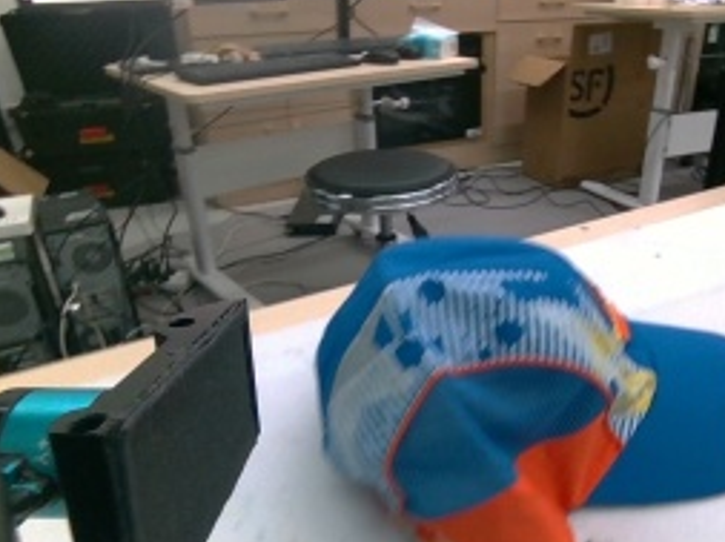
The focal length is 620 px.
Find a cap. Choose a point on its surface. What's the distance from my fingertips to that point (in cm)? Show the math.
Where the fingertips would meet: at (491, 345), depth ≈ 11.4 cm
Cap: at (520, 405), depth ≈ 24.3 cm
Ahead = object depth - fingertip depth = 24.3 - 11.4 = 12.9 cm
Right of the fingertips ≈ 2.2 cm
Down from the fingertips ≈ 3.2 cm
Distance = √(ahead² + right² + down²) = √(12.9² + 2.2² + 3.2²) = 13.5 cm
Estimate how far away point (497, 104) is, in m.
2.925
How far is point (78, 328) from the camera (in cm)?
148.7
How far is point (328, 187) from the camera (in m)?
1.218
